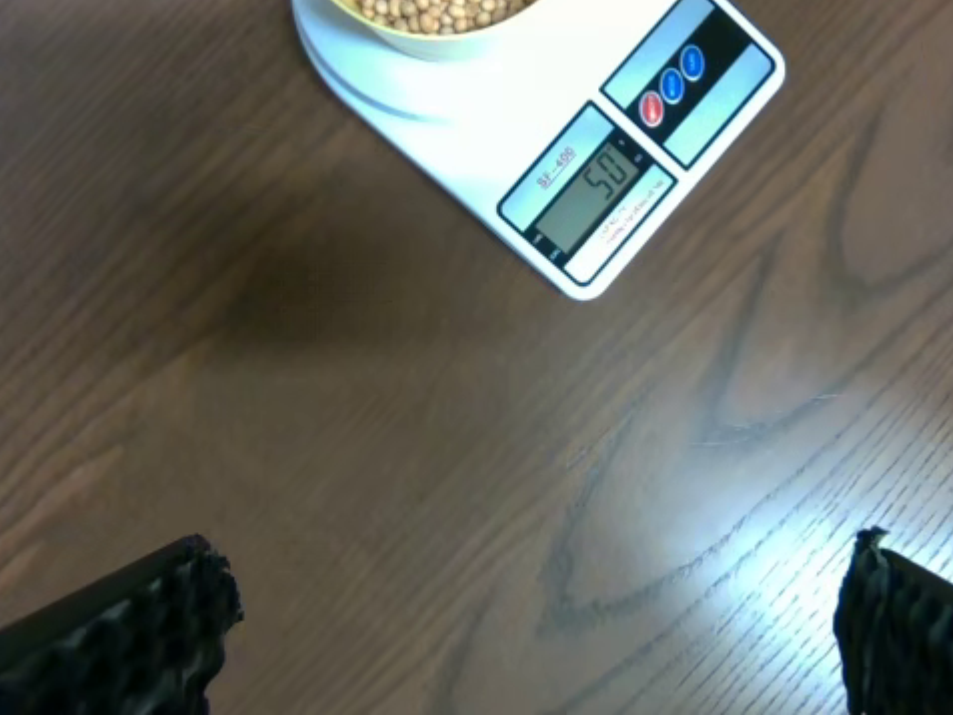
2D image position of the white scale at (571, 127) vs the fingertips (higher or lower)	higher
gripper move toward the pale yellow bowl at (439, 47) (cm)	left 3.8, up 6.9, forward 20.5
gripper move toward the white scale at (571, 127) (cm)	right 1.5, up 3.5, forward 24.1
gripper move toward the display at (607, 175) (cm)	right 3.1, up 1.5, forward 23.4
